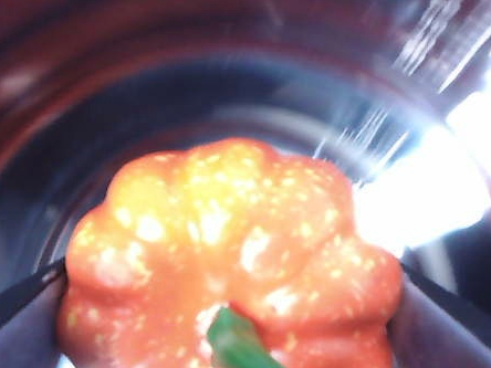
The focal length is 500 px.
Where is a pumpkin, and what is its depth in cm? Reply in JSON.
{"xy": [230, 263], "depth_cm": 10.3}
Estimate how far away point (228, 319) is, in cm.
9.5
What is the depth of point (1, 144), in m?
0.17
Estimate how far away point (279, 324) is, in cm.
10.1
